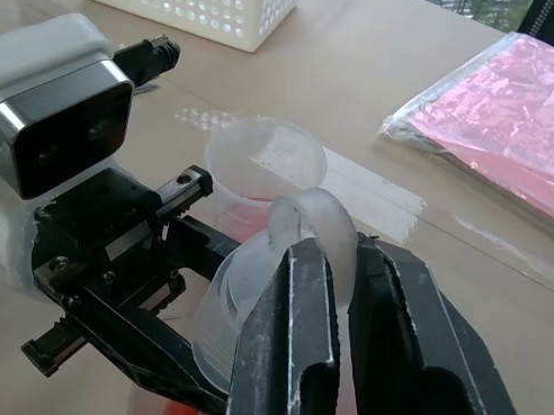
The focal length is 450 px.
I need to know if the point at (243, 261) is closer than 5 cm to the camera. no
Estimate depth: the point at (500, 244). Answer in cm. 33.5 cm
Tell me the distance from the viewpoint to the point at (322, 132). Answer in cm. 40.5 cm
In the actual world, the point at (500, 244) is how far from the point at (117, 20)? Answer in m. 0.445 m
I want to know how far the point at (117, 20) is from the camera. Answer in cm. 49.2 cm
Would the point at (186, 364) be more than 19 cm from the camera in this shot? no
